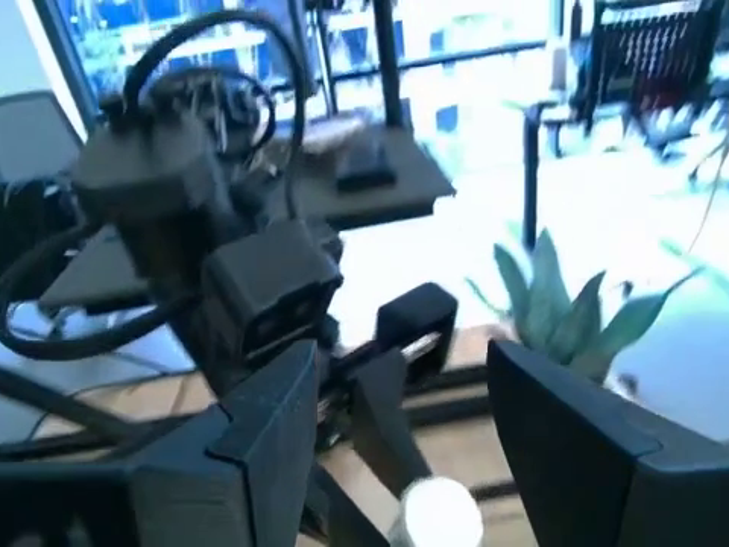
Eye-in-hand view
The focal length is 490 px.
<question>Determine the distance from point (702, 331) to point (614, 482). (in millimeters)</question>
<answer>It comes to 2229 millimeters.</answer>
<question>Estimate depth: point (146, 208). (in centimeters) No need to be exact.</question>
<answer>I'd estimate 21 centimeters.</answer>
